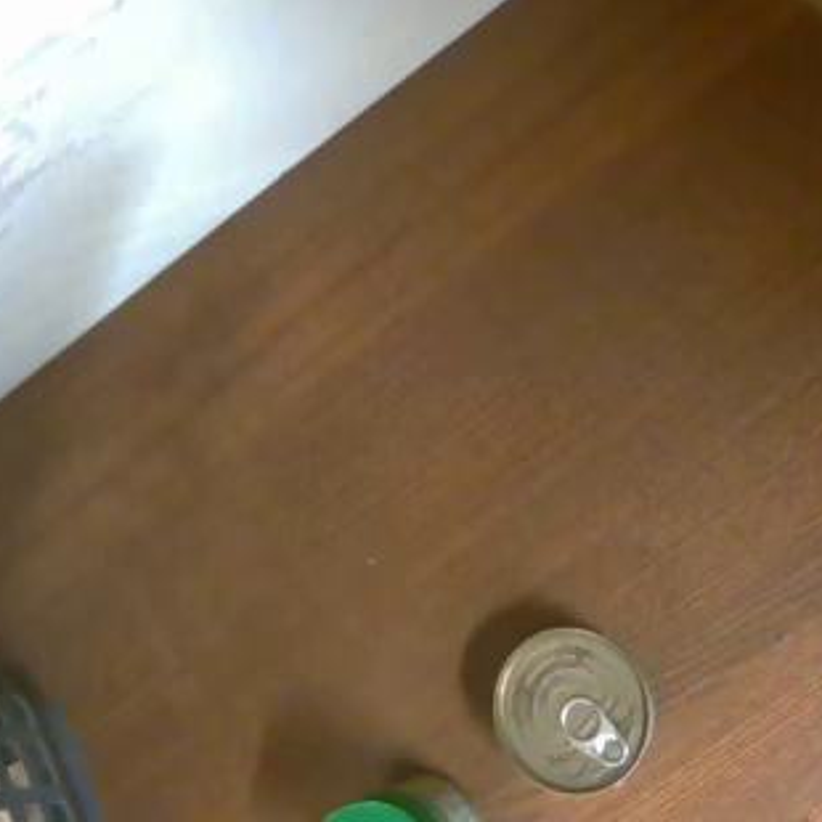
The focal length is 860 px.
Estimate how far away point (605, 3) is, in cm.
57.4
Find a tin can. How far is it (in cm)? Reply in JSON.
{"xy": [574, 704], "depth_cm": 41.2}
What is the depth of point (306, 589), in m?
0.502
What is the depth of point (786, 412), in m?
0.456
